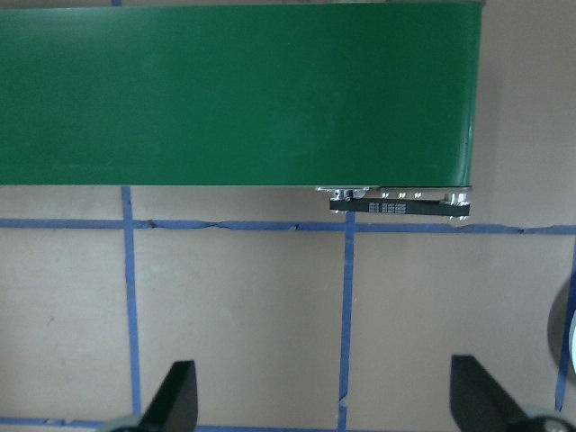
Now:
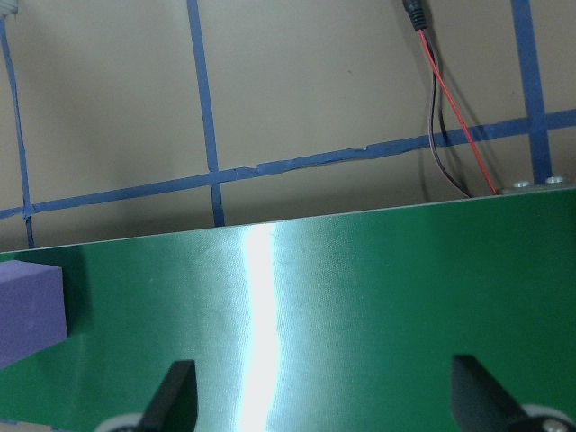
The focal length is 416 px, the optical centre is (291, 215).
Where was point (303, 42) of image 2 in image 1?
out of view
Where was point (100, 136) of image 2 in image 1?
out of view
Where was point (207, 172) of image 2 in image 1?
out of view
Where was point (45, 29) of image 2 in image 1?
out of view
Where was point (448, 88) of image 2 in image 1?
out of view
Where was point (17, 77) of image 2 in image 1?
out of view
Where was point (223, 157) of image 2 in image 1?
out of view
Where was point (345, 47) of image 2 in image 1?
out of view
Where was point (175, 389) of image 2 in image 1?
on the gripper
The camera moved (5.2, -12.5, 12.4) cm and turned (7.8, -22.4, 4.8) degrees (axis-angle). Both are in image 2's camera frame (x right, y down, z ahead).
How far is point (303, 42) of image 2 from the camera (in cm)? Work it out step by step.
In image 1: out of view, so can't triangulate
Depth ≈ 31.9 cm
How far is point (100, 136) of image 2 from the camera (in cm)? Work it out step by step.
In image 1: out of view, so can't triangulate
Depth ≈ 41.1 cm
